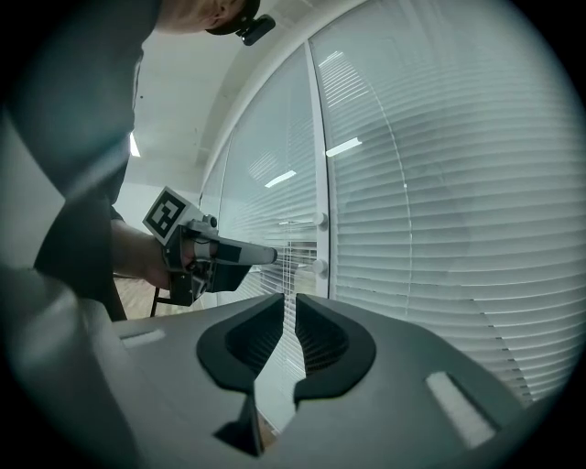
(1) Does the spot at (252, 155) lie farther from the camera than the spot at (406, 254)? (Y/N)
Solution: Y.
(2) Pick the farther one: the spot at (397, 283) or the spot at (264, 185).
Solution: The spot at (264, 185).
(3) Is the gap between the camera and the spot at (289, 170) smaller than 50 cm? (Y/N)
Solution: Y.
